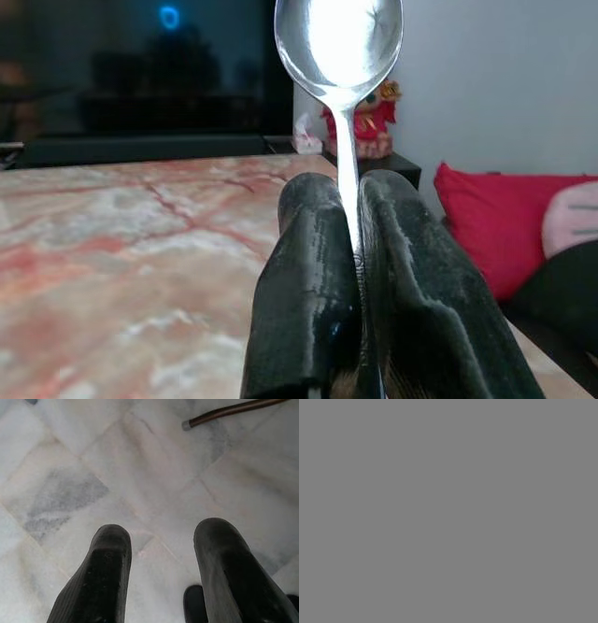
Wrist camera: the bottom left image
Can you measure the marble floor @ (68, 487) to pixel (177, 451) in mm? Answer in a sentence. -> The marble floor @ (68, 487) and pixel (177, 451) sit about 322 mm from each other.
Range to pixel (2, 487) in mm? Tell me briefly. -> The picture puts pixel (2, 487) at a depth of 741 mm.
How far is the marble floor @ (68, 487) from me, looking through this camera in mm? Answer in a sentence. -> The picture puts the marble floor @ (68, 487) at a depth of 723 mm.
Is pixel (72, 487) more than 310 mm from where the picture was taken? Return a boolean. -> True
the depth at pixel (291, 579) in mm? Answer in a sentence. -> In this image, the depth of pixel (291, 579) is roughly 640 mm.
